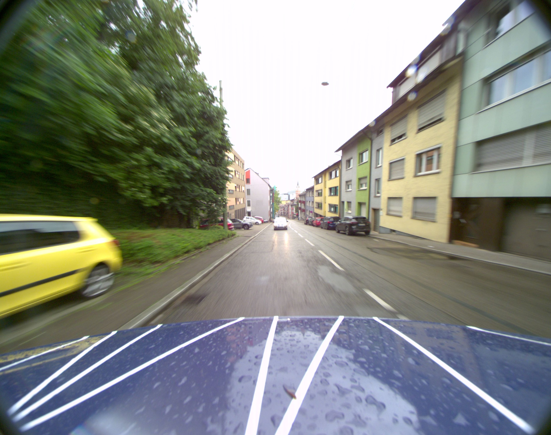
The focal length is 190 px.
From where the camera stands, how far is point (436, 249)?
377 inches

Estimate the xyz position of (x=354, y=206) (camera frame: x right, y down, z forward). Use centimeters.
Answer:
(908, -151, 2270)

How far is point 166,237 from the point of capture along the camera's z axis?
719 centimetres

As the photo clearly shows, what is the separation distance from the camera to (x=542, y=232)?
6662mm

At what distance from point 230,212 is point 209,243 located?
23193 millimetres

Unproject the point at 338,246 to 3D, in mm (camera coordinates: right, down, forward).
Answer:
(3328, 1465, 10391)

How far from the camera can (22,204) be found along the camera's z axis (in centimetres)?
488

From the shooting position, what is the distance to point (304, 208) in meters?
68.6

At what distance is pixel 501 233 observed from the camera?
25.4 feet

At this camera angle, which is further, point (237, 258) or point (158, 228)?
point (158, 228)

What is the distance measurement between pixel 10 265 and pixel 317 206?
4645cm

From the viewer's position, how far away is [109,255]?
3864 millimetres

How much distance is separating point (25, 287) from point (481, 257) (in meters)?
12.7

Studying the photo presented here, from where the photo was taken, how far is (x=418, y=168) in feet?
40.6

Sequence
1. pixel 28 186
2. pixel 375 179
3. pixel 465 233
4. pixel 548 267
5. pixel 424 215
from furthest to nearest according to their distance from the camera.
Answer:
pixel 375 179 > pixel 424 215 > pixel 465 233 > pixel 548 267 > pixel 28 186

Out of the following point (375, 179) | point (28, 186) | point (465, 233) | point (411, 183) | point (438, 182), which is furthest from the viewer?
point (375, 179)

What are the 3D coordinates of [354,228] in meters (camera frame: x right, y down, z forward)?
(6.14, 0.70, 15.18)

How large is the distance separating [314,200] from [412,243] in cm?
3938

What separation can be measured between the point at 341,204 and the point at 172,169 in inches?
943

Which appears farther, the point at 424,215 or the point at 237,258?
the point at 424,215

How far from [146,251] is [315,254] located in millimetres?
6286

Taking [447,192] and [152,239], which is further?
[447,192]

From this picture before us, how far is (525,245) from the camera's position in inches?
280
